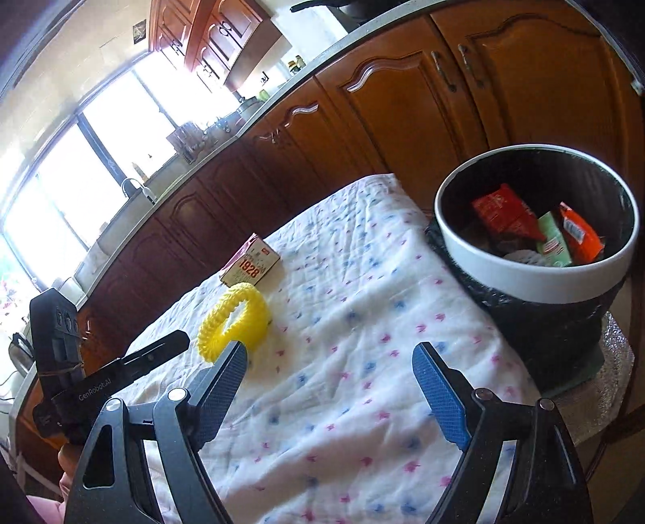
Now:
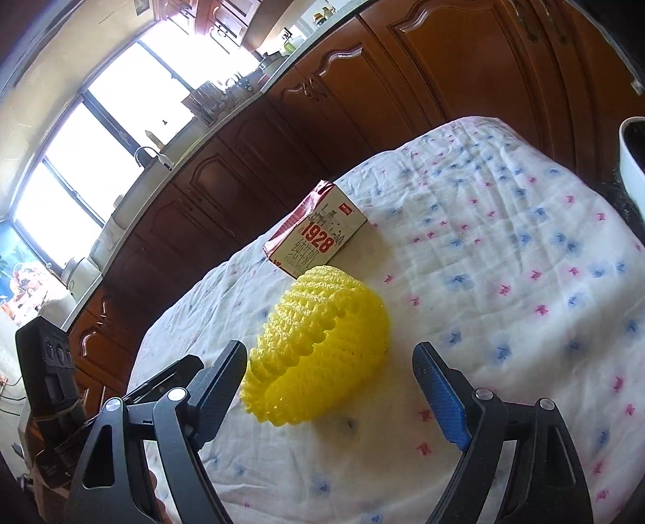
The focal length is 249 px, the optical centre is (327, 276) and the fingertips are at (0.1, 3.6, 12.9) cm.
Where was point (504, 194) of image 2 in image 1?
[354, 237]
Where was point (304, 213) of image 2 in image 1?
[241, 253]
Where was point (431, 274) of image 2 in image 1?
[298, 286]
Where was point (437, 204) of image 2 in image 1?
[317, 246]
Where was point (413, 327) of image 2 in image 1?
[283, 312]
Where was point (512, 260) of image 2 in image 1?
[340, 275]
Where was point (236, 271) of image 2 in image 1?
[204, 293]
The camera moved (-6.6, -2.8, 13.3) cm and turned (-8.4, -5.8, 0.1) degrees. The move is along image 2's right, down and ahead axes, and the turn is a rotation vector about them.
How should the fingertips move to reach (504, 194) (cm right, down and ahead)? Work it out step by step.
Same point in image 1: (354, 237)
Lens distortion: too large to triangulate
Depth ≈ 13.5 cm
Right of the camera ≈ 12.4 cm
Down from the camera ≈ -5.7 cm
Offset = (right, down, depth) - fingertips = (12.4, -5.7, 13.5) - (0.1, 3.6, 12.9) = (12.3, -9.3, 0.6) cm
If I closed now, would that point be between the fingertips? no
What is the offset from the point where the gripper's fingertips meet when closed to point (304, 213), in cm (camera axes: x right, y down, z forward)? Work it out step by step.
Same point in image 1: (241, 253)
Lens distortion: too large to triangulate
Depth ≈ 20.6 cm
Right of the camera = (x - centre x) · depth / focal length = (304 - 327) · 20.6 / 249 = -1.9 cm
Down from the camera = (y - centre y) · depth / focal length = (213 - 276) · 20.6 / 249 = -5.2 cm
Offset = (right, down, depth) - fingertips = (-1.9, -5.2, 20.6) - (0.1, 3.6, 12.9) = (-2.0, -8.8, 7.7) cm
If I closed now, would that point be between the fingertips? no
